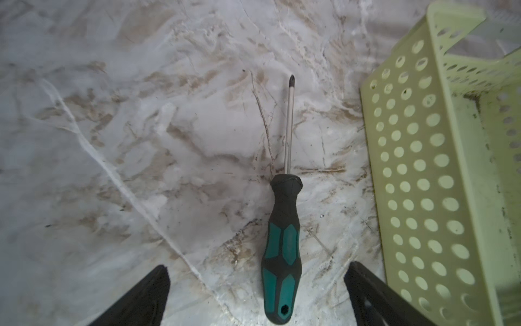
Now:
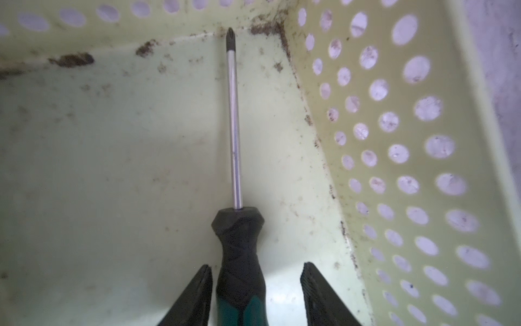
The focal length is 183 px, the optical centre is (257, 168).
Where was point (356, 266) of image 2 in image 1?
[508, 233]
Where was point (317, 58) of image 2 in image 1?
[508, 116]
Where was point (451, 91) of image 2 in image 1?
out of view
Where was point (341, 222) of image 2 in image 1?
[501, 204]
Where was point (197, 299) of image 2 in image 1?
on the gripper
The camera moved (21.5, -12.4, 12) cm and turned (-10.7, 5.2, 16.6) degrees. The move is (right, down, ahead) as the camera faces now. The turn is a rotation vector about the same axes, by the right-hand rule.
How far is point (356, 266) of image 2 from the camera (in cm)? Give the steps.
Same point in image 1: (508, 233)
Lens distortion: small, but non-square pixels can throw off triangulation
Depth ≈ 13.1 cm
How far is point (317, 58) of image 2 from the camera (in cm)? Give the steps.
Same point in image 1: (508, 116)
Lens distortion: small, but non-square pixels can throw off triangulation
Depth ≈ 10.5 cm
